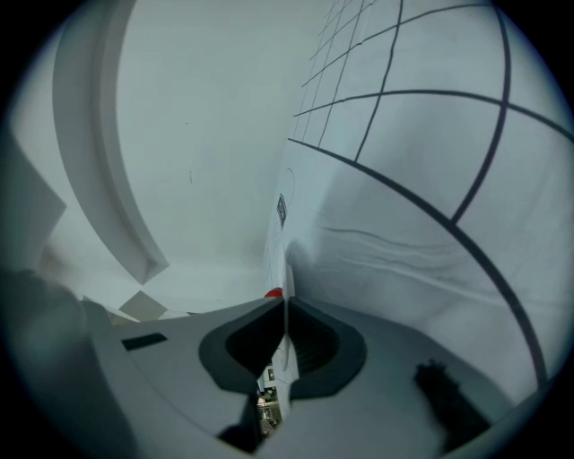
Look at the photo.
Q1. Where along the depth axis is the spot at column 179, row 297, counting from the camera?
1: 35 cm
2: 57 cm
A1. 2

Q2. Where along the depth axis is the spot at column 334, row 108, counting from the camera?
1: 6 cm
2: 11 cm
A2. 2

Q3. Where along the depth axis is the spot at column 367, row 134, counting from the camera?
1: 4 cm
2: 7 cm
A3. 2

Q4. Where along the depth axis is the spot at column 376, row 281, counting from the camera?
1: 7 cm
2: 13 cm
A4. 1

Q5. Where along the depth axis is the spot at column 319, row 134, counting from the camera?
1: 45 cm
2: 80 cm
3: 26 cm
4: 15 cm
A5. 4

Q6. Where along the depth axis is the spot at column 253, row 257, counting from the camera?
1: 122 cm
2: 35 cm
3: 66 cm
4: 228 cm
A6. 3

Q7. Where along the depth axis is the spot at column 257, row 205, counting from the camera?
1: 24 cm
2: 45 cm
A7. 2

